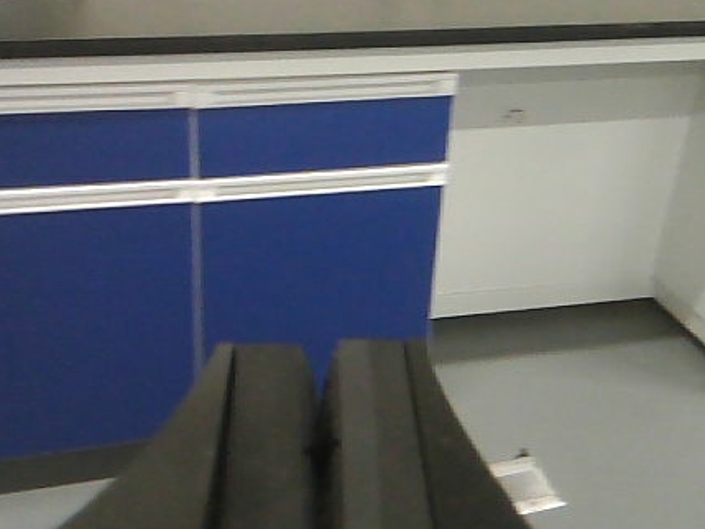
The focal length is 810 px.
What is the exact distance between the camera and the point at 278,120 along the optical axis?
116.7 cm

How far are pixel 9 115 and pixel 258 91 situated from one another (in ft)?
1.11

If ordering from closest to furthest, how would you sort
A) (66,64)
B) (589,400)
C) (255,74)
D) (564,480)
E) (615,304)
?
1. (66,64)
2. (255,74)
3. (564,480)
4. (589,400)
5. (615,304)

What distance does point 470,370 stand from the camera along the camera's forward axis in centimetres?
175.6

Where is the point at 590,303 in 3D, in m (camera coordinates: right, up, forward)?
(0.576, -0.091, 2.011)

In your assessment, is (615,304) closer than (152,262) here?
No

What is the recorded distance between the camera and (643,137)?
69.92 inches

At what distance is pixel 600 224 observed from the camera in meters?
1.87

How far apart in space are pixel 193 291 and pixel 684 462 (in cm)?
94.3

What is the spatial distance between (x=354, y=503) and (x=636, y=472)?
155.1cm

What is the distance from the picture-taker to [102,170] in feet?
3.72

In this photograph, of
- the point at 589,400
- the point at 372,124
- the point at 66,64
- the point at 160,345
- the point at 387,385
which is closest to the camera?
the point at 387,385

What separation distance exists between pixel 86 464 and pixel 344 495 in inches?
57.76

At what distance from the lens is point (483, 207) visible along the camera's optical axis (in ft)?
5.80

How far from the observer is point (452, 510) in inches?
3.29

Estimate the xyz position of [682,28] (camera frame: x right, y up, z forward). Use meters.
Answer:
(0.505, 0.362, 1.242)

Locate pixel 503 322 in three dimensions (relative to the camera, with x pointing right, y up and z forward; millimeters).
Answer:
(351, -135, 1928)

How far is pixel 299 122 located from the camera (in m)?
1.18

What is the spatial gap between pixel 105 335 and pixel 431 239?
54.0 centimetres

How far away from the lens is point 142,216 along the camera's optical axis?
1.19 m

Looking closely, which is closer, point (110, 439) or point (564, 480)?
point (110, 439)

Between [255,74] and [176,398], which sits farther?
[176,398]

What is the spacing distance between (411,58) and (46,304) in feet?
2.15
